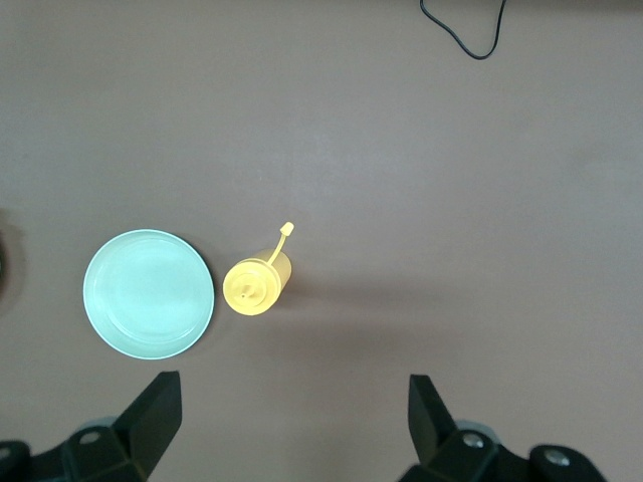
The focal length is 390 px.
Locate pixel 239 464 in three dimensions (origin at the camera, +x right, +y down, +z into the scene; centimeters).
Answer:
(-13.7, 35.9, 62.5)

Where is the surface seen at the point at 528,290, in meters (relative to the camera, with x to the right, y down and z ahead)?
(0.317, 0.074, 0.597)

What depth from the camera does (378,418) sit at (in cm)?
61.5

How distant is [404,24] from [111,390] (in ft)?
2.38

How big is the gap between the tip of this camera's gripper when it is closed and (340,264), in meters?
0.44

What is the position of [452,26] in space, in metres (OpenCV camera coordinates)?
(0.190, -0.319, 0.569)

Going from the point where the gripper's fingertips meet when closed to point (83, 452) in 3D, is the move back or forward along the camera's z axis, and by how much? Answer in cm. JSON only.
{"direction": "back", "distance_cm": 6.5}

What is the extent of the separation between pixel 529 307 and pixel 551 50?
387 mm

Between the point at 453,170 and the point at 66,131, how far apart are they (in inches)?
23.27

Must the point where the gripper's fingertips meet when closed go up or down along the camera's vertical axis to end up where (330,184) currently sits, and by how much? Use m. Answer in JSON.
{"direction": "up", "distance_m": 0.148}

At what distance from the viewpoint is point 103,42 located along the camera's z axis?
1.893 feet

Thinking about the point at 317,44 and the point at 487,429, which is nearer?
the point at 317,44

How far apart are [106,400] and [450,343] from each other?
555 mm

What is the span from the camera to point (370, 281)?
0.60 metres

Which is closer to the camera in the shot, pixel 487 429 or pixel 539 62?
pixel 539 62

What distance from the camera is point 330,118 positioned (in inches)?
22.89

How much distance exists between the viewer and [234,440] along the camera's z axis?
62.2 centimetres

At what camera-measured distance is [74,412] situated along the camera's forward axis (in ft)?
2.04

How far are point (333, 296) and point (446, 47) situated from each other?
409 millimetres

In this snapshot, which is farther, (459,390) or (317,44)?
(459,390)

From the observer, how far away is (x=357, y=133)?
0.58m

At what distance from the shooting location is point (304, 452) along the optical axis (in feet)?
2.04

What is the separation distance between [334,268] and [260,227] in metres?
0.13

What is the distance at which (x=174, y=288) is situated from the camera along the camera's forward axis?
596 mm

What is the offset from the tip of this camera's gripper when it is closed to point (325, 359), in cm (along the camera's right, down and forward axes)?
(1.2, 12.4, 44.5)
